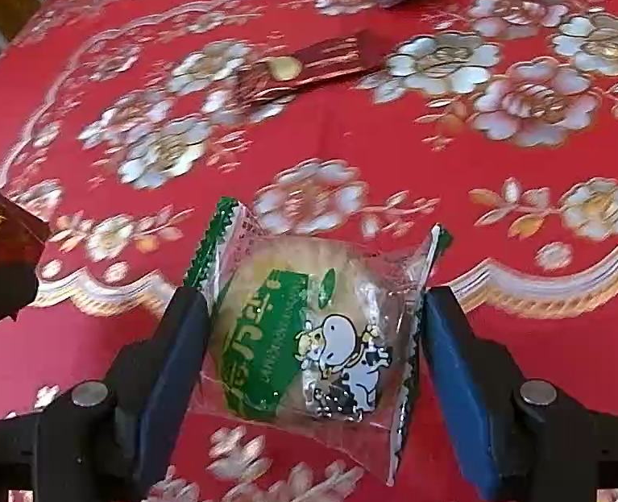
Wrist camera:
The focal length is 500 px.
What is the distance between the camera and the spot at (12,189)? In millimeters, please.
Depth: 321 mm.
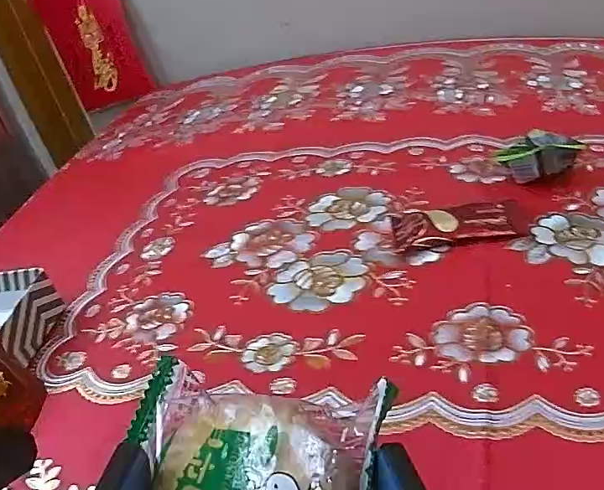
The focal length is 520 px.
What is the distance between the camera and the spot at (503,470)? In millimeters, please.
Depth: 186 mm.
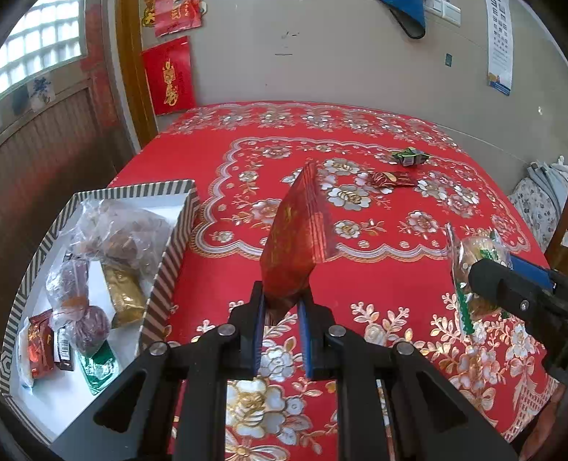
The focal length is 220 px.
What is the distance between the camera and the spot at (163,61)? In millimeters, please.
Depth: 478 mm.
